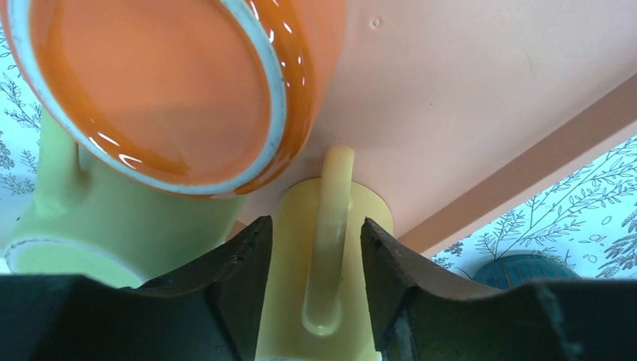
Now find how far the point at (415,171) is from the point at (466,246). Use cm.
9.5
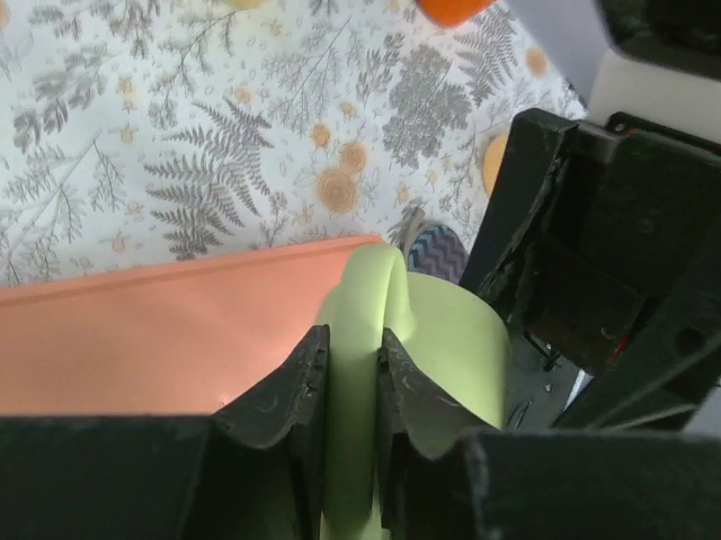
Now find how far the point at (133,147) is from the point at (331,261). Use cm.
18.9
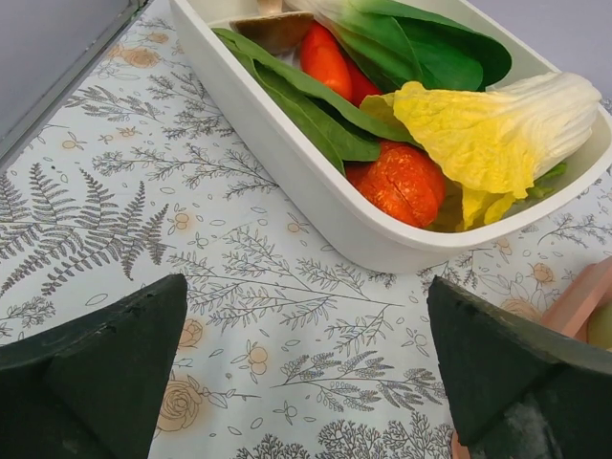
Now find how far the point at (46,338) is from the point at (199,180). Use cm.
22.9
